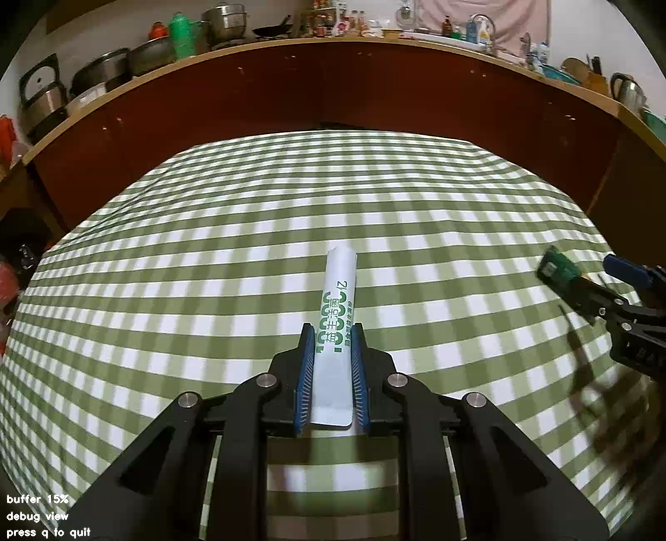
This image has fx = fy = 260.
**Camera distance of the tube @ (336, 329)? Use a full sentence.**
Seen from the camera, the tube @ (336, 329) lies at a depth of 0.126 m.

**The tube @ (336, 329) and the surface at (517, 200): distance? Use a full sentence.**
Between the tube @ (336, 329) and the surface at (517, 200), the distance is 0.238 m.

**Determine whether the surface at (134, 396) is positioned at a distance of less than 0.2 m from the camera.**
yes

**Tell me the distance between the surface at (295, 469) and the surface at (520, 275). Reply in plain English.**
Straight-line distance, the surface at (295, 469) to the surface at (520, 275): 0.193 m.

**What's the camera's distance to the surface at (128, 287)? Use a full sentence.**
From the lens, the surface at (128, 287) is about 0.164 m away.

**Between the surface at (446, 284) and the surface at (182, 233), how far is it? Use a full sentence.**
Between the surface at (182, 233) and the surface at (446, 284), the distance is 0.218 m.

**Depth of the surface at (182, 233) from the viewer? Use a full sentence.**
The surface at (182, 233) is at a depth of 0.201 m.

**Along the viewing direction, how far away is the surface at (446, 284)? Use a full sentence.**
The z-distance from the camera to the surface at (446, 284) is 0.157 m.

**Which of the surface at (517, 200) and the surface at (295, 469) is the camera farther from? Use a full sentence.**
Of the surface at (517, 200) and the surface at (295, 469), the camera is farther from the surface at (517, 200).

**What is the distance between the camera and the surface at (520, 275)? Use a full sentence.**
The range from the camera to the surface at (520, 275) is 0.157 m.

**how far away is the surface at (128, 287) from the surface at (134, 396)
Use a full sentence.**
The real-world distance between the surface at (134, 396) and the surface at (128, 287) is approximately 0.096 m.

